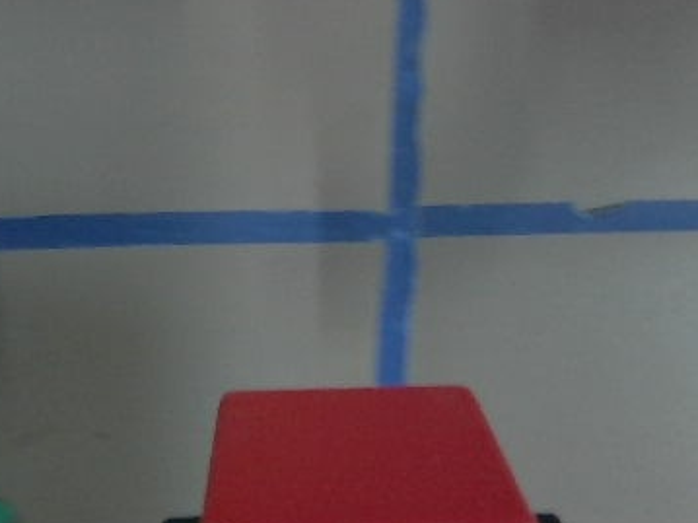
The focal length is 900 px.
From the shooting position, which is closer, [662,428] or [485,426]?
[485,426]

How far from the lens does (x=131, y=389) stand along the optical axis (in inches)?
10.42

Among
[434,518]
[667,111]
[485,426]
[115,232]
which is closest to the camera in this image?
[434,518]

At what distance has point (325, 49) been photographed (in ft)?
0.854

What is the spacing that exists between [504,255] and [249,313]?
8.0 cm

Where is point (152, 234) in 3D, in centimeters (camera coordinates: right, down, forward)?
(-5.7, -0.8, 25.9)

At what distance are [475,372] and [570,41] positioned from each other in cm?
10.5

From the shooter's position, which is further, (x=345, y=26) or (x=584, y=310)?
(x=584, y=310)

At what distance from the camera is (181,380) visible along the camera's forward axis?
10.52 inches

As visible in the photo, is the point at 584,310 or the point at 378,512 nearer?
the point at 378,512

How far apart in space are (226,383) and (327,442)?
124mm

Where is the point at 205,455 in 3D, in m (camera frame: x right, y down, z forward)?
(-0.044, 0.059, 0.272)

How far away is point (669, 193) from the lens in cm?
29.0

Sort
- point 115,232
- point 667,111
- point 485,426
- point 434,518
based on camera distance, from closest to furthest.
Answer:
1. point 434,518
2. point 485,426
3. point 115,232
4. point 667,111

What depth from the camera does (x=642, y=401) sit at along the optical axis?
0.300 metres

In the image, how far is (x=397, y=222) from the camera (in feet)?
0.896

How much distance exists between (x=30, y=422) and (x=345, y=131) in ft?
0.414

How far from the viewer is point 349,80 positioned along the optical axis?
0.263 meters

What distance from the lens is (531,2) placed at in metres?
0.271

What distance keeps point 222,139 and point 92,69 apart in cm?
4.1

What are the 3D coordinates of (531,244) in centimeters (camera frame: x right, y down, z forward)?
(5.6, -0.5, 28.3)

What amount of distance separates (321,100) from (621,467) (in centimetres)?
15.5

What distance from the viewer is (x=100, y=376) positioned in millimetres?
262
